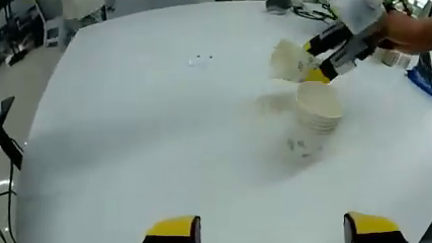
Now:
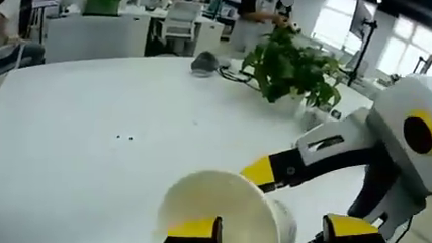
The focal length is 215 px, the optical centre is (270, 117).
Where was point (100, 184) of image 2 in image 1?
[177, 92]
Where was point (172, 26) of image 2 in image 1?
out of view
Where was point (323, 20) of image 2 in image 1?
out of view
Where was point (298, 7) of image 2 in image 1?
out of view
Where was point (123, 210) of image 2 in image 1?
[199, 110]
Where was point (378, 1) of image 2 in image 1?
out of view
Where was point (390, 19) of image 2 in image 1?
out of view
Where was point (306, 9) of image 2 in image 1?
out of view
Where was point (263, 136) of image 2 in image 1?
hidden
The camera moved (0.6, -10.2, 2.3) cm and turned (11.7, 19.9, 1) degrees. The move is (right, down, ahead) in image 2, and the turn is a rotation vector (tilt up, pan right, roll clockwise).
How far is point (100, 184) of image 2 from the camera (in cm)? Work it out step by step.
Same point in image 1: (177, 92)
Lens distortion: too large to triangulate
Depth by eye ≈ 30.5 cm
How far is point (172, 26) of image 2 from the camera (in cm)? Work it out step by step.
Same point in image 1: out of view, so can't triangulate
Depth by eye ≈ 257.5 cm
